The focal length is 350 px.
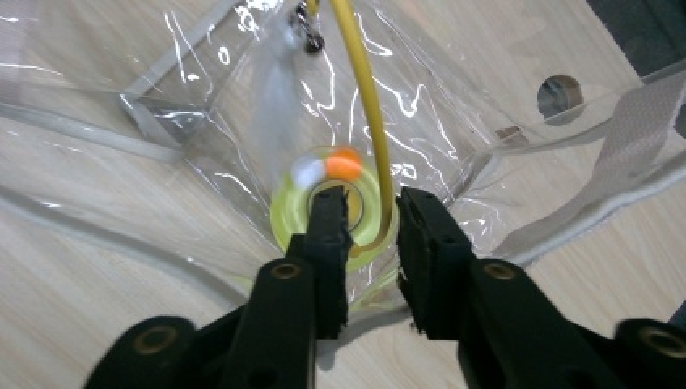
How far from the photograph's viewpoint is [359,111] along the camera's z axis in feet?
0.939

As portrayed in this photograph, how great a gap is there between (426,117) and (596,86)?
17.8 cm

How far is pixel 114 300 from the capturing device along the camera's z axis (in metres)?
0.260

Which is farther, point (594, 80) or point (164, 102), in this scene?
point (594, 80)

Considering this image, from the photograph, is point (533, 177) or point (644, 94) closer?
point (644, 94)

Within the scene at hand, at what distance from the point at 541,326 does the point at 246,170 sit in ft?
0.808

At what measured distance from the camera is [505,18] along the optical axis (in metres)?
0.311

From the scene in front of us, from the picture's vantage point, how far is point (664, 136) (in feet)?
0.432

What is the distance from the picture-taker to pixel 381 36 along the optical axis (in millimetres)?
289

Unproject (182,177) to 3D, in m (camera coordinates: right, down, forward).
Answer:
(-0.122, -0.013, 0.266)

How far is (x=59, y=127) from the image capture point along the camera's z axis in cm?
25.4

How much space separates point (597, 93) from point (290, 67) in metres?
0.291

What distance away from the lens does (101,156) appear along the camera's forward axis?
10.17 inches

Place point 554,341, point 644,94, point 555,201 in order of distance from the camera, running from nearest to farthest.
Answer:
point 554,341 < point 644,94 < point 555,201

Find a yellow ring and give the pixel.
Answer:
(292, 214)

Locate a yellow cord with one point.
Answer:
(372, 119)

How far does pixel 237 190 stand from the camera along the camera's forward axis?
0.897 ft

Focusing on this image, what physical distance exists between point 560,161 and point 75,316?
0.425 m

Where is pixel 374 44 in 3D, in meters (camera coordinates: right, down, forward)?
(0.026, -0.123, 0.289)
